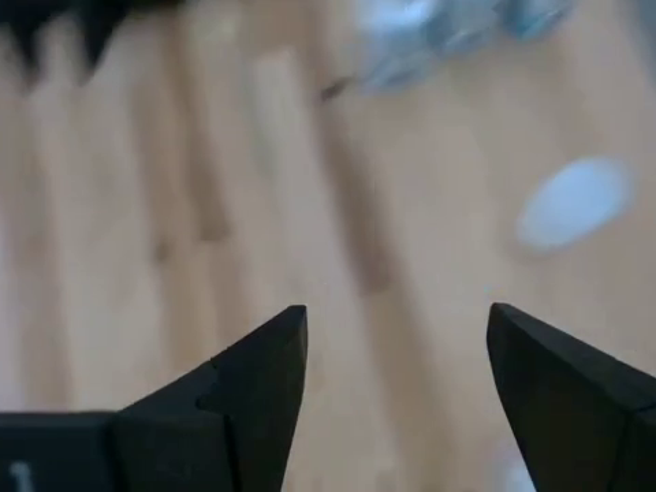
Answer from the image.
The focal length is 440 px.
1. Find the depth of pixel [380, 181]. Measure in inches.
Maybe 17.1 in.
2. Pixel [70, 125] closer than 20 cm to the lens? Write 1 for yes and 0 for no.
0
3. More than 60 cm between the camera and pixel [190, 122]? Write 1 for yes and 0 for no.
0
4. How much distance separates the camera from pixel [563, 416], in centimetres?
It's roughly 7.1 cm from the lens.
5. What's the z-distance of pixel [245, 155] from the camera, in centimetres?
45.2 cm from the camera.
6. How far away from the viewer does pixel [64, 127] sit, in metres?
Its depth is about 0.474 m.
